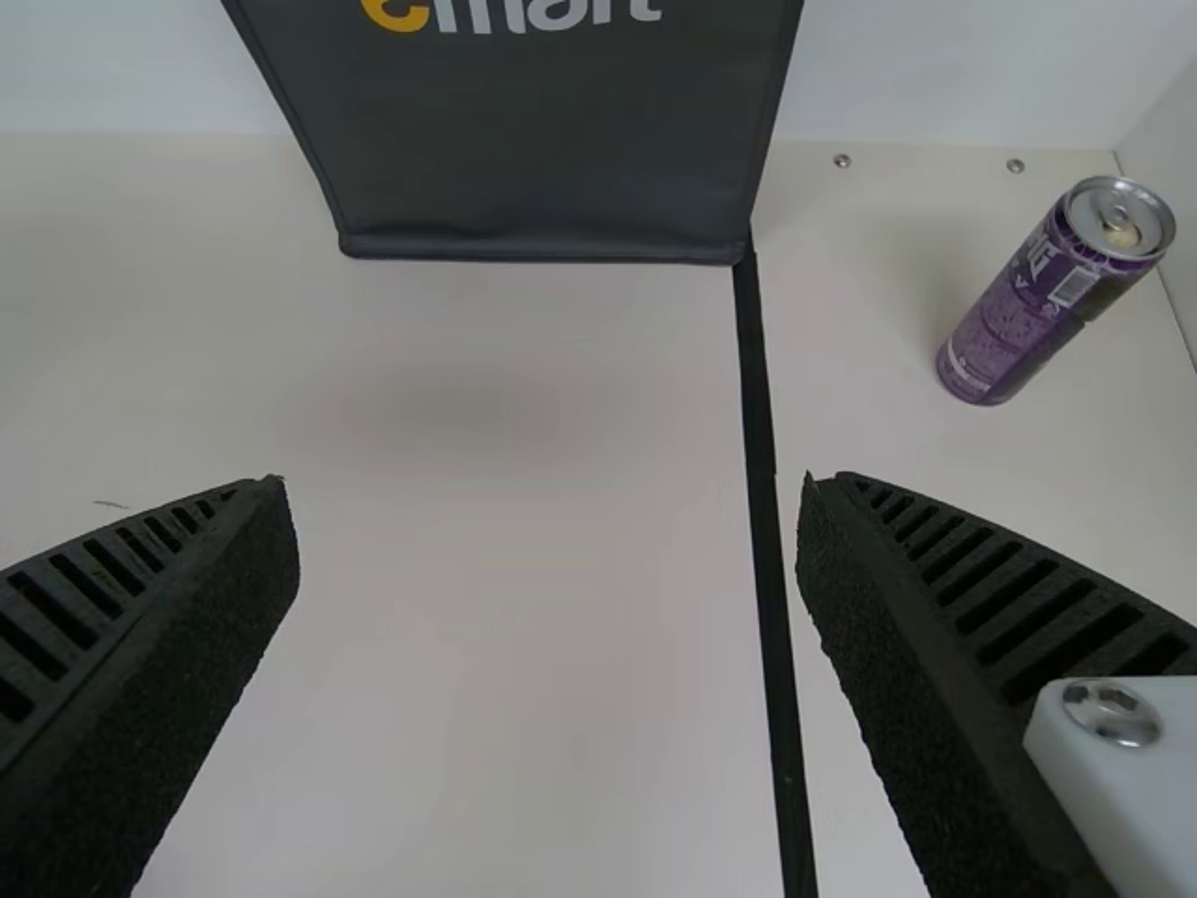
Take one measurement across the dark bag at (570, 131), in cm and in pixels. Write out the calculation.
Actual size ≈ 29.1 cm
Edges: (294, 131), (769, 131)
Size in the image = 769 − 294 = 475 px
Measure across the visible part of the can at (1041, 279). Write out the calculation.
Actual size ≈ 5.3 cm
Edges: (1018, 253), (1083, 325)
Size in the image = √((1083 − 1018)² + (325 − 253)²) = 97 px
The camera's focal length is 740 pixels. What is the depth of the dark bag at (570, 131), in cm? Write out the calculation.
Distance from the camera = focal length × actual size / size in the image = 740 × 29.1 / 475 = 45.3 cm
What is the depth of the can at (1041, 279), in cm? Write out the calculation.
Distance from the camera = focal length × actual size / size in the image = 740 × 5.3 / 97 = 40.4 cm
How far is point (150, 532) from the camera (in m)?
0.09
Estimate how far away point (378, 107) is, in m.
0.43
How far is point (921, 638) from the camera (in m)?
0.08
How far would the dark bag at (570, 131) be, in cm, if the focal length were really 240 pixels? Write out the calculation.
Distance from the camera = focal length × actual size / size in the image = 240 × 29.1 / 475 = 14.7 cm
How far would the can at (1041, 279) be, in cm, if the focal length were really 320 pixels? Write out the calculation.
Distance from the camera = focal length × actual size / size in the image = 320 × 5.3 / 97 = 17.5 cm
